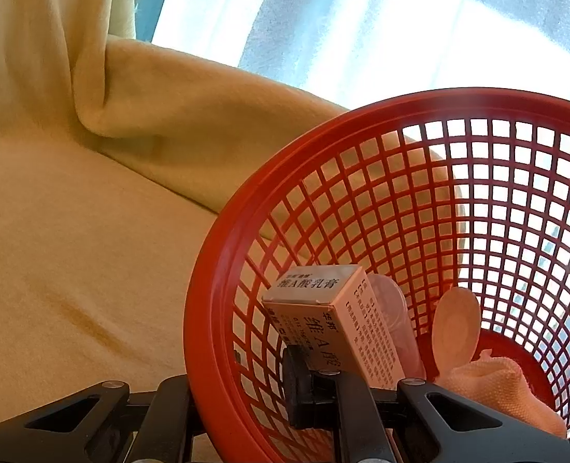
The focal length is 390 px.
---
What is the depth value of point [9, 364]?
Around 18 centimetres

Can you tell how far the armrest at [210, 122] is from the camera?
Around 45 centimetres

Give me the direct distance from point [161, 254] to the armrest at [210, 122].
Around 18 centimetres

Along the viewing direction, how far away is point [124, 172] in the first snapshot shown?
Around 49 centimetres

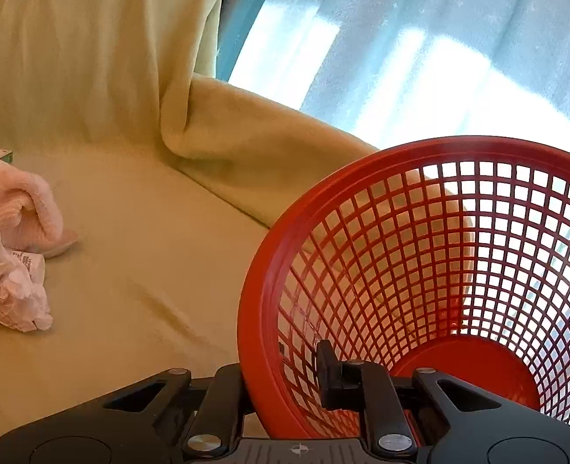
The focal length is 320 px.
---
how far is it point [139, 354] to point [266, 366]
Around 16 centimetres

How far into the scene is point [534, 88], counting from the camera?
Around 44 centimetres

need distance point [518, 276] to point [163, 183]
Around 48 centimetres

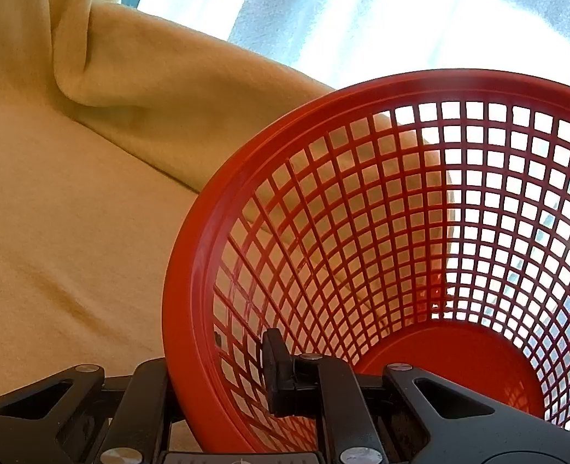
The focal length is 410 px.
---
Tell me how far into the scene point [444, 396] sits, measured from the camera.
Around 8 centimetres

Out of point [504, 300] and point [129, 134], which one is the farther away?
Point [129, 134]

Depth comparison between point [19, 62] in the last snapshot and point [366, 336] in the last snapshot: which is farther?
Point [19, 62] in the last snapshot

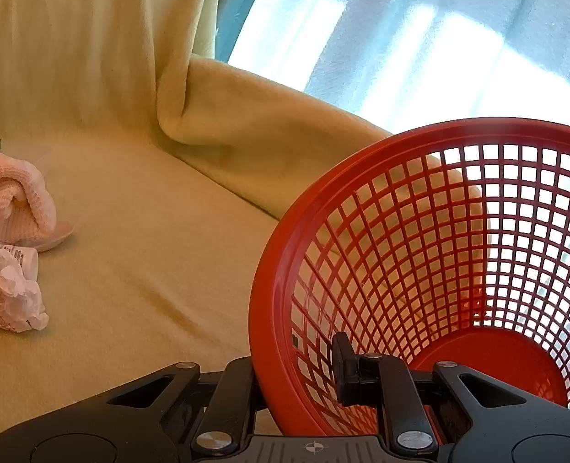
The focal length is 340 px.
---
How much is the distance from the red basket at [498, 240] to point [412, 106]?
Around 45 centimetres

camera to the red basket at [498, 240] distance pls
Around 18 centimetres

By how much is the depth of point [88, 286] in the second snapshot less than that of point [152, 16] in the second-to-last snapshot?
19 centimetres

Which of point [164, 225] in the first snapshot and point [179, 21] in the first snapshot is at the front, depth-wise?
Point [164, 225] in the first snapshot

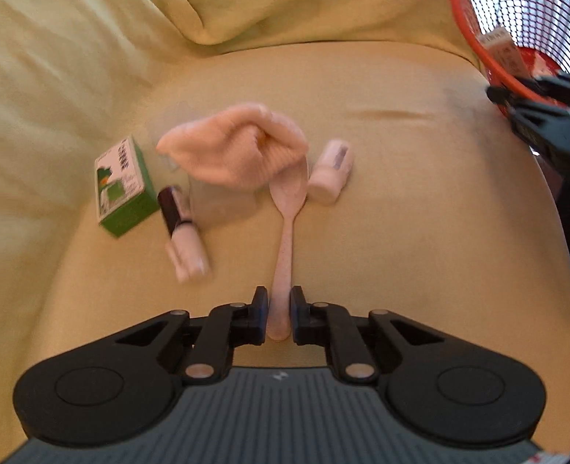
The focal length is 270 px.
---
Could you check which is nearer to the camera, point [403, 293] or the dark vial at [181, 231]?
Point [403, 293]

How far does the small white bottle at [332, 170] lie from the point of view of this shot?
Around 19 centimetres

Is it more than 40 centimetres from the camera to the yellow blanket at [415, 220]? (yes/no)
No

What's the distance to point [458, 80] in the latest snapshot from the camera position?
Around 27 centimetres

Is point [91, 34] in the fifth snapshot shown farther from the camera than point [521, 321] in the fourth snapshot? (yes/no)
Yes

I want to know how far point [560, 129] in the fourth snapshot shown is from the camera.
Around 13 centimetres

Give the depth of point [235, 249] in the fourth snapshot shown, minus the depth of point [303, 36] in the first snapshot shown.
-16 centimetres

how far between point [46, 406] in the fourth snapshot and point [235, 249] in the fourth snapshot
Around 26 centimetres

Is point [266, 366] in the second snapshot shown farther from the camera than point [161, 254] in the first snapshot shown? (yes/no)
No

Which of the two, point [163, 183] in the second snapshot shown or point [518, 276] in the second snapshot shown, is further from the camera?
Point [163, 183] in the second snapshot shown

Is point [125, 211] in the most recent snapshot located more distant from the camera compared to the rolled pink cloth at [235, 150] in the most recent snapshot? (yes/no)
Yes

